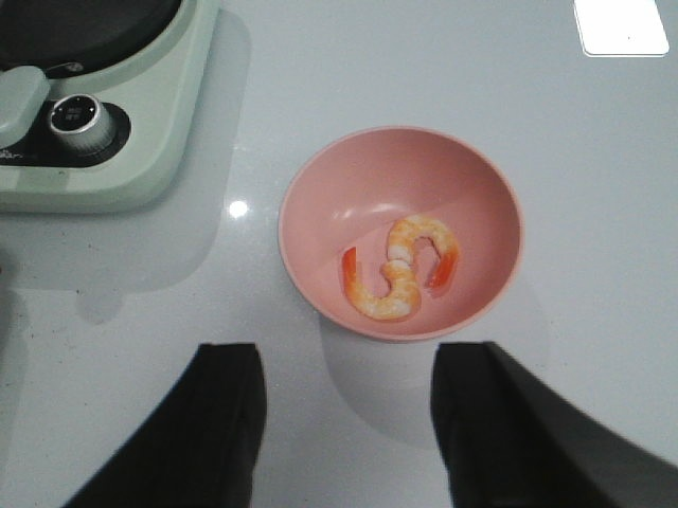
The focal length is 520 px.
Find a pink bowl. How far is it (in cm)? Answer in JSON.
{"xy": [379, 175], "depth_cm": 32.5}
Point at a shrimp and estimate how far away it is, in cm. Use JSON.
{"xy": [398, 304], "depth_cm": 29.6}
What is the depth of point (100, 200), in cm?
32.7
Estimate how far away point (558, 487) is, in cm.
7.2
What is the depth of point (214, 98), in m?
0.418
